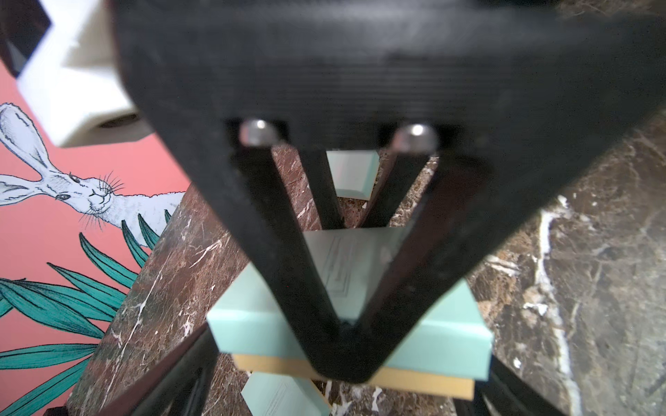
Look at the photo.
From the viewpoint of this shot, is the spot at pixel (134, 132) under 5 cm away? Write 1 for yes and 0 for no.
0

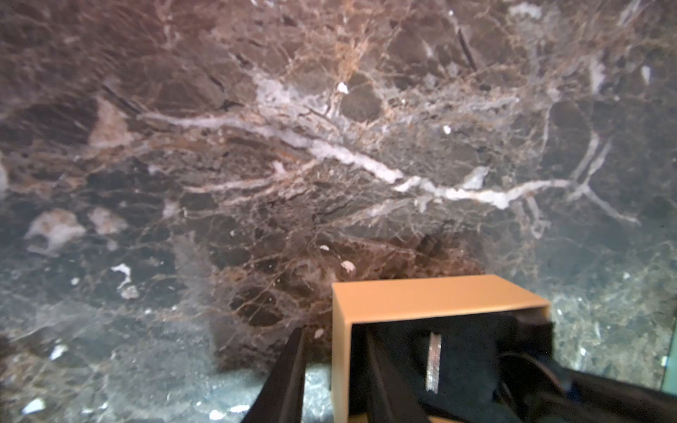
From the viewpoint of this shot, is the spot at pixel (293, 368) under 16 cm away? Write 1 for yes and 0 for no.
1

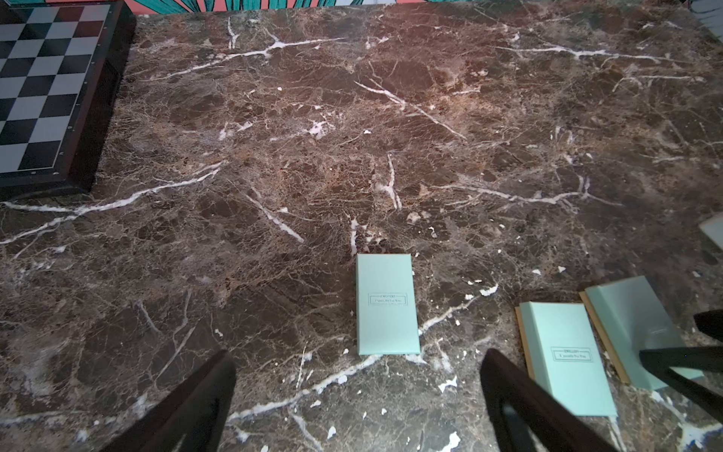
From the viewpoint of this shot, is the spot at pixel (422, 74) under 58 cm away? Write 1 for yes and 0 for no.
1

